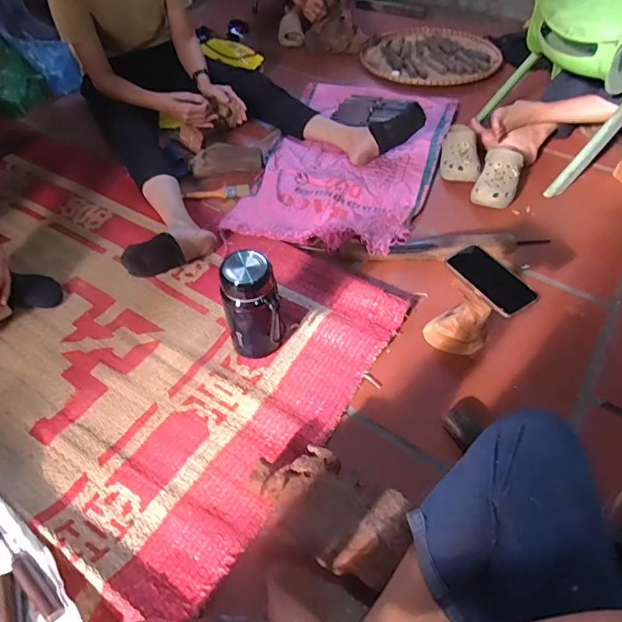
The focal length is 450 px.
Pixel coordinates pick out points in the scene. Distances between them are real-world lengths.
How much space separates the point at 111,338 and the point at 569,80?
1297mm

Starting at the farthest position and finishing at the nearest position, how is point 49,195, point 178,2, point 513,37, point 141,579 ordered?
point 513,37 → point 178,2 → point 49,195 → point 141,579

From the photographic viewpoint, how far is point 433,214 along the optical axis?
123.0 cm

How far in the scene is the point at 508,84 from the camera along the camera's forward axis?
132.5cm

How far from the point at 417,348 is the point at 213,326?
1.341ft

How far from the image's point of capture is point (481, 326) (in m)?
0.80

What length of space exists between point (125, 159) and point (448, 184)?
0.85 meters

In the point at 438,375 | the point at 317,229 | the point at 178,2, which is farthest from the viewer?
the point at 178,2

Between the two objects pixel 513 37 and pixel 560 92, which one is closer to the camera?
pixel 560 92

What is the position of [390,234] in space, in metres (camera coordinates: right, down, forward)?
(0.183, -0.176, 1.023)

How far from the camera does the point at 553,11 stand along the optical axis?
3.267 ft

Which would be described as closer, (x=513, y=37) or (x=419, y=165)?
(x=419, y=165)

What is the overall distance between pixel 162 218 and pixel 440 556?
918mm

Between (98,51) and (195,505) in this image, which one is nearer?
(195,505)

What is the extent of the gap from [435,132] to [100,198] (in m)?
0.94

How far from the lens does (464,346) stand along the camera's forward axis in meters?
0.85

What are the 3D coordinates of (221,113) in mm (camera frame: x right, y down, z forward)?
(-256, -564, 1271)

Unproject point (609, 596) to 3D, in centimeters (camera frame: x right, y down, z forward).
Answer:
(28.1, 26.9, 42.0)

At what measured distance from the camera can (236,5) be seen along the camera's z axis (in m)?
2.03

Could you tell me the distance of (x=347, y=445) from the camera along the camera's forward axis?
2.470 ft

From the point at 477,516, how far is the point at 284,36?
179.5 cm

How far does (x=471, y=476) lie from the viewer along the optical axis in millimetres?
513

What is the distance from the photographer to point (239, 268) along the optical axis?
0.73m
